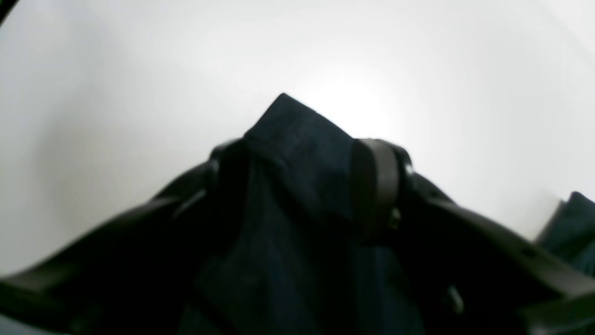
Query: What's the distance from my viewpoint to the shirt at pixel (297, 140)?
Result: 12.9 centimeters.
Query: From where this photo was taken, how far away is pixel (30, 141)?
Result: 12.9 centimeters.
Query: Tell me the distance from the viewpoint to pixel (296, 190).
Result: 12.3 centimeters.
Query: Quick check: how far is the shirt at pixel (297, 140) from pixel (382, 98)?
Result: 6.2 centimeters.
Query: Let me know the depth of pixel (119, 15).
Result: 15.3 centimeters.
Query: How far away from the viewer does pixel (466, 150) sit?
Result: 14.7 centimeters.
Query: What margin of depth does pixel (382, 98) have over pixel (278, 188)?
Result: 2.8 centimeters.
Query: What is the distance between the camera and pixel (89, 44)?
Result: 14.7 centimeters.
